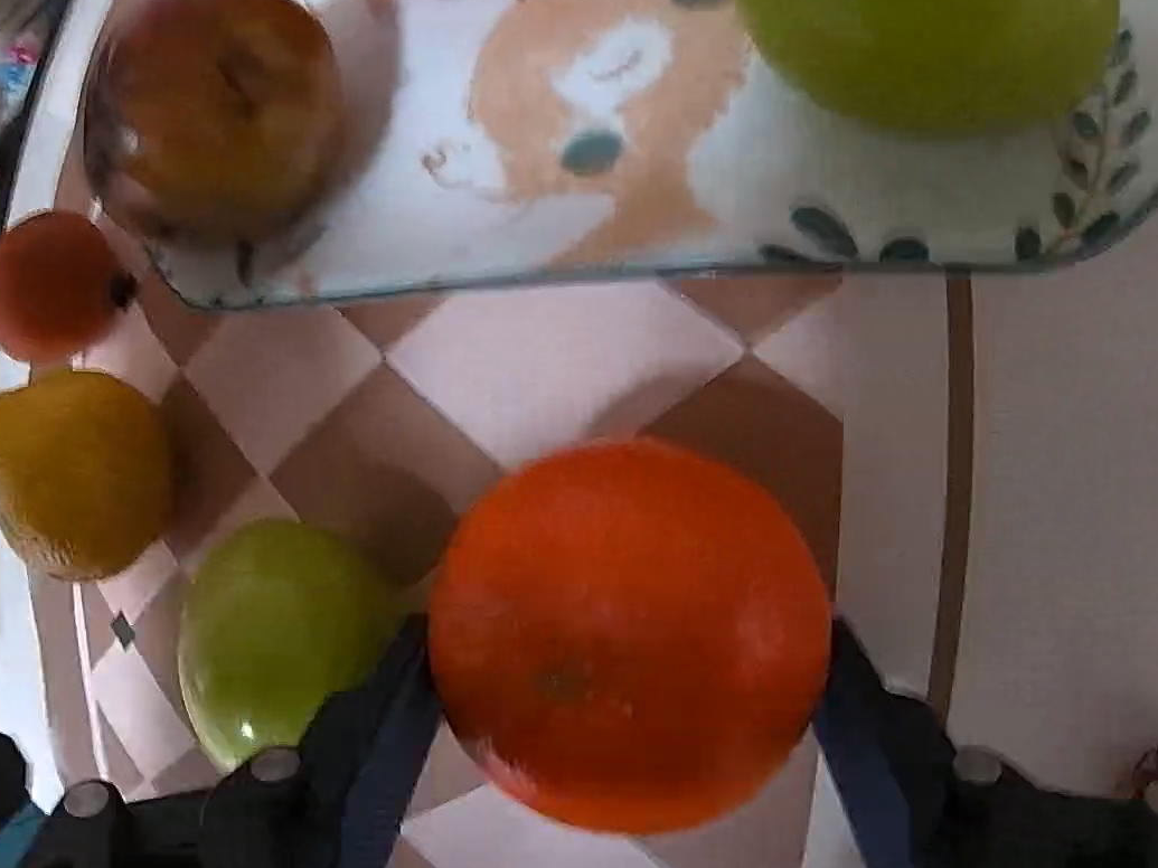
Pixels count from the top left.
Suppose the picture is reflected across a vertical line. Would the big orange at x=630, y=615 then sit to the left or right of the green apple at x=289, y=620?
Left

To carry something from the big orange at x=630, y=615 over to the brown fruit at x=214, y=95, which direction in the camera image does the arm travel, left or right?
Left

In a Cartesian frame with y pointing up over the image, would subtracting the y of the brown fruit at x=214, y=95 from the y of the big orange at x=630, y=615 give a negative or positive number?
Negative

